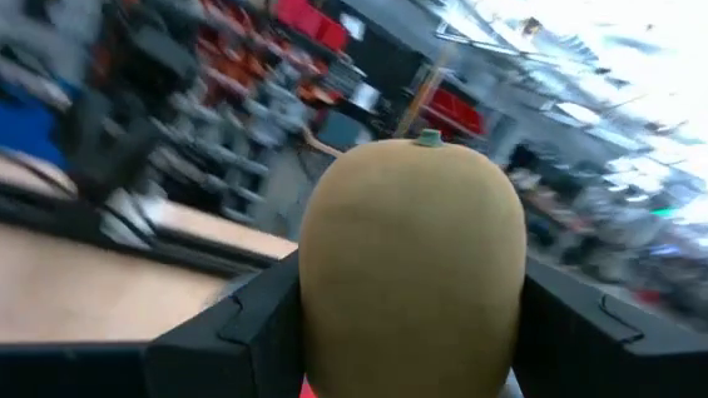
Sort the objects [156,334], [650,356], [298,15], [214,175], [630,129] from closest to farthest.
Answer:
[650,356], [156,334], [298,15], [214,175], [630,129]

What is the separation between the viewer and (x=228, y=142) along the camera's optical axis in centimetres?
216.9

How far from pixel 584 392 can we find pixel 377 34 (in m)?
5.160

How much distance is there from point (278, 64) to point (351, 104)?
0.437 m

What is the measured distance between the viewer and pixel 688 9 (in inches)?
144.95

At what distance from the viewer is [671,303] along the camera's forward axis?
4675 millimetres

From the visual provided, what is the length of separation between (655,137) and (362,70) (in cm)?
367.7

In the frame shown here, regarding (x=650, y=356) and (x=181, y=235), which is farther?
(x=181, y=235)

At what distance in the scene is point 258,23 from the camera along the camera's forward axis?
6.536 feet

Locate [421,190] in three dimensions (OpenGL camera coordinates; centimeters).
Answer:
(1.2, 0.1, -7.2)

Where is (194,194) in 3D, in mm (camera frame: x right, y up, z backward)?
(-871, 25, -2227)

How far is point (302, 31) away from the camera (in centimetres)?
204.1

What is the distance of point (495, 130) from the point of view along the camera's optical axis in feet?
18.027

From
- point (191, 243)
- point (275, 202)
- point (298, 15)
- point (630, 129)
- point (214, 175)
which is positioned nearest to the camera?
point (191, 243)

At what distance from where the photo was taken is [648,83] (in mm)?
4692

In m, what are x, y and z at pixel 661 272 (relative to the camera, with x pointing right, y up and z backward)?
(3.704, -0.884, -4.807)

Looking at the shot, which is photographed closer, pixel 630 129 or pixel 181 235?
pixel 181 235

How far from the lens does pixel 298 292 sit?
0.083 m

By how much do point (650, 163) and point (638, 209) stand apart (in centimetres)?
59.7

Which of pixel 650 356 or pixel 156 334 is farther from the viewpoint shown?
pixel 156 334

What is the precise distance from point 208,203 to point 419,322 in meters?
2.329

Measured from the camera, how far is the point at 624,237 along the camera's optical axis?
5.139m

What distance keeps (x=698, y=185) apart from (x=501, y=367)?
6.056 metres
